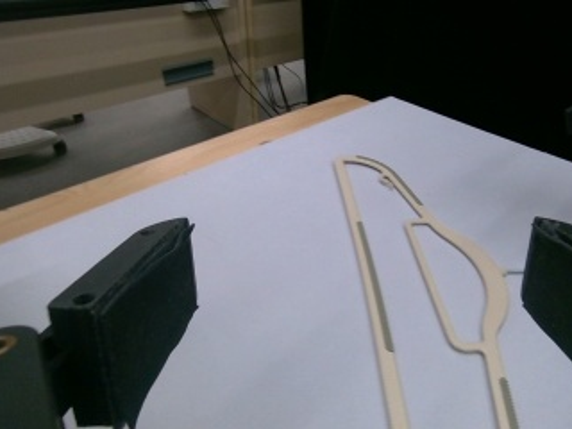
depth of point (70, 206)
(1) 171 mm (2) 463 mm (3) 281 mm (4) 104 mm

(2) 463 mm

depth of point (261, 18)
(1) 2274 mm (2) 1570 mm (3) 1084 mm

(2) 1570 mm

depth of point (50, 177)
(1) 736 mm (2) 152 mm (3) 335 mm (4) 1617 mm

(4) 1617 mm

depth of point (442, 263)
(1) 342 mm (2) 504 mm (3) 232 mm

(1) 342 mm

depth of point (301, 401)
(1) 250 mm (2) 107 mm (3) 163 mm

(1) 250 mm

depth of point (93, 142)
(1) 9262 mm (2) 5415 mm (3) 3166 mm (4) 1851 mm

(4) 1851 mm

